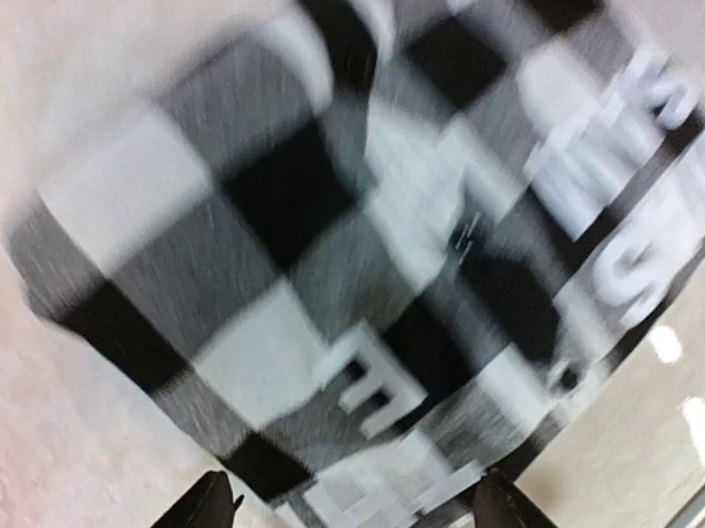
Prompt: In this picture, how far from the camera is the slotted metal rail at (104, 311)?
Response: I don't see any slotted metal rail in this image.

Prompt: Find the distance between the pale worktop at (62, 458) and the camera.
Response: Roughly 18.1cm.

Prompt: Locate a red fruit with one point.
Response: I can't find the red fruit in this picture.

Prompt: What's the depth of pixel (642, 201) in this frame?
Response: Roughly 15.5cm.

